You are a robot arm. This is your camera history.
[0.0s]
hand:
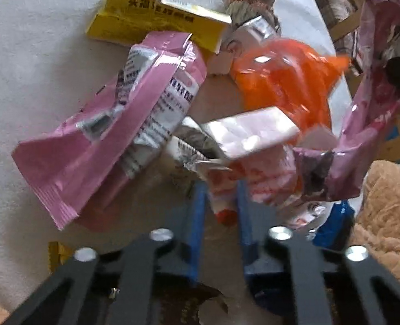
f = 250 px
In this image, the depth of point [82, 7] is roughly 7 inches.
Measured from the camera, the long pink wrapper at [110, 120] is 5 inches away.
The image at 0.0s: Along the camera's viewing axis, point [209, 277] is 8 inches out.
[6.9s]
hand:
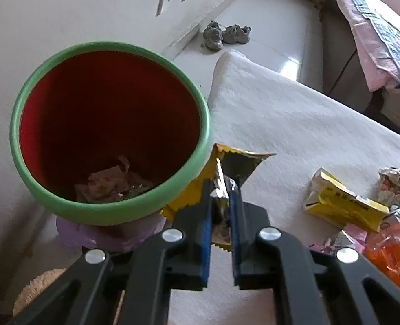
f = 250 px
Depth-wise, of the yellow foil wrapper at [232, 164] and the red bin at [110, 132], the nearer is the yellow foil wrapper.
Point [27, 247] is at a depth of 21 inches.
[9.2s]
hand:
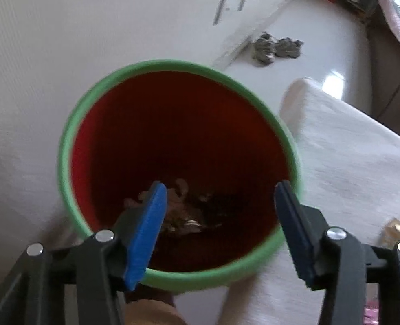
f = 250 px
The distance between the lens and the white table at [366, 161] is 12 inches.
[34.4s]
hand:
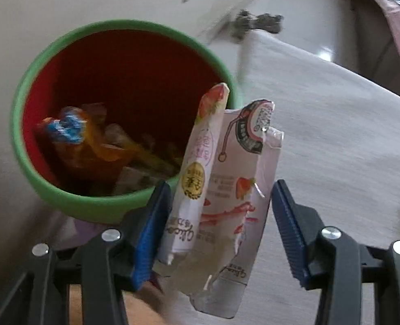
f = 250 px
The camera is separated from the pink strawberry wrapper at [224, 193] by 4 inches.
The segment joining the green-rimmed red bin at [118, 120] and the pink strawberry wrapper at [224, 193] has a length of 12 inches.
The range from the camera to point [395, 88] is 24 inches.
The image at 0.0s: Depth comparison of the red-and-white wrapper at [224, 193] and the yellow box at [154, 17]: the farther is the yellow box.
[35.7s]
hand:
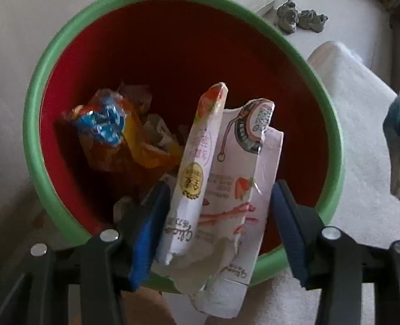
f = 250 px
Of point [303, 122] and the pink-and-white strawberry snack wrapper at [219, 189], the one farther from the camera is point [303, 122].
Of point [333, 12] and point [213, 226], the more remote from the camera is point [333, 12].
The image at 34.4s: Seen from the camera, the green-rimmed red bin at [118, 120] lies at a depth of 14 inches.
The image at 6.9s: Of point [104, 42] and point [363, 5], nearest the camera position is point [104, 42].
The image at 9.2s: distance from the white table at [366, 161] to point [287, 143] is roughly 6 inches
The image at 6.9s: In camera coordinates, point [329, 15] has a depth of 59 inches.
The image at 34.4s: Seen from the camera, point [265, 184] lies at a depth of 4 inches.
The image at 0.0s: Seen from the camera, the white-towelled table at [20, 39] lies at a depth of 6 inches.
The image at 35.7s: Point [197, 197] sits 4 inches from the camera.
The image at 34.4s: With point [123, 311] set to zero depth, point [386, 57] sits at 26 inches.
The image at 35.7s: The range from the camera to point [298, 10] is 38 inches.
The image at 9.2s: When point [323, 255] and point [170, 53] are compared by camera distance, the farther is point [170, 53].
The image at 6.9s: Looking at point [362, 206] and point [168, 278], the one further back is point [362, 206].
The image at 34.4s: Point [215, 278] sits 4 inches from the camera.
